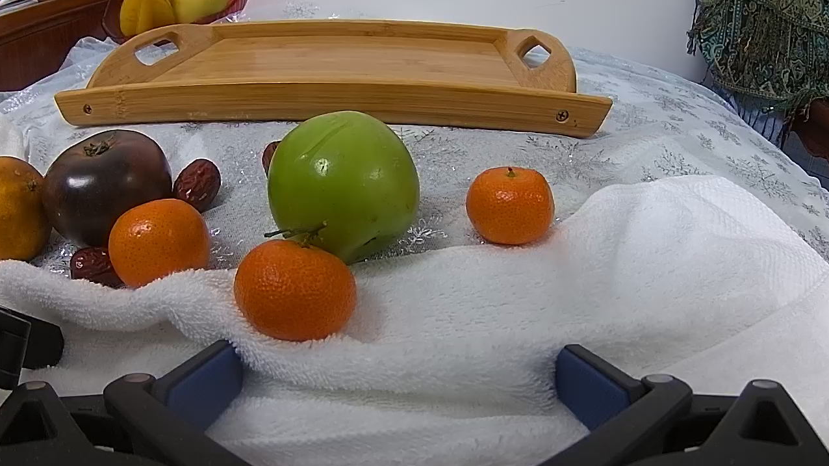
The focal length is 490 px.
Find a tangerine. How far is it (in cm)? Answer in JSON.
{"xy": [295, 290], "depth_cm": 13.9}
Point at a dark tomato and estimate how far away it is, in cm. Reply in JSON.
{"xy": [107, 182], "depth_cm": 17.2}
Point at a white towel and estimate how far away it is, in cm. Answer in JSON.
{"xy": [663, 273], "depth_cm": 17.4}
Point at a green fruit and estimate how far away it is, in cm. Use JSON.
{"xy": [344, 186], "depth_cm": 15.7}
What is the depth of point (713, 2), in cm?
54.2
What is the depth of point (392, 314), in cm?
15.7
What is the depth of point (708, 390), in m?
0.125
